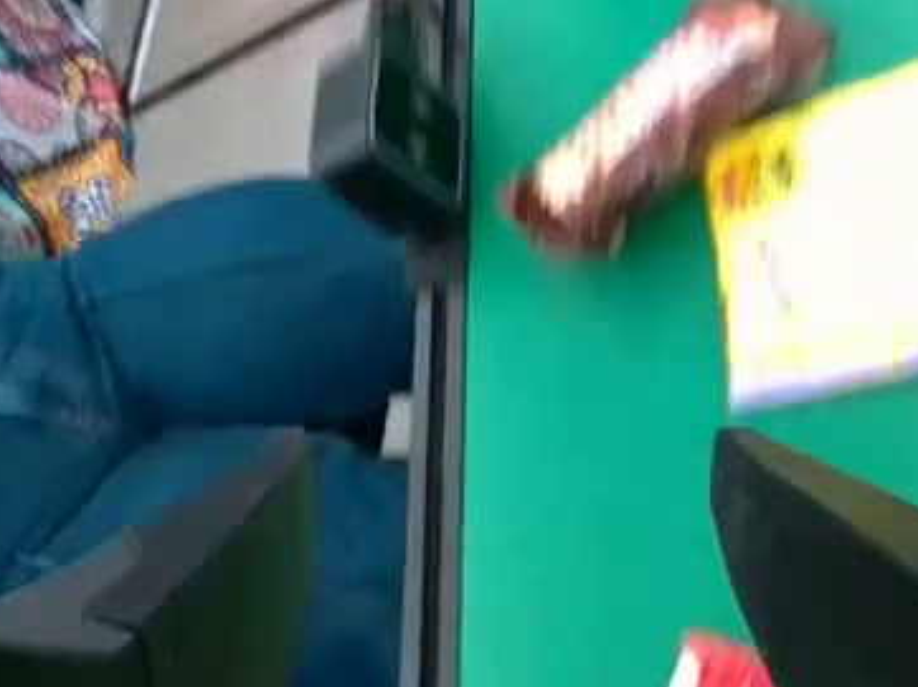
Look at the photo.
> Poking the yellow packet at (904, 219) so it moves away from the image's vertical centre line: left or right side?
Left.
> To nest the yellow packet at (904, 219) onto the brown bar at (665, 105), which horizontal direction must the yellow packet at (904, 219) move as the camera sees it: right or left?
Left.
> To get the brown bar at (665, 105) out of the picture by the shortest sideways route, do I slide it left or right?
Right.
